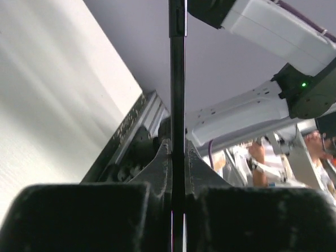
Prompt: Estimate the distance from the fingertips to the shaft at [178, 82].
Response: Measured from the fingertips, the shaft at [178, 82] is 61 millimeters away.

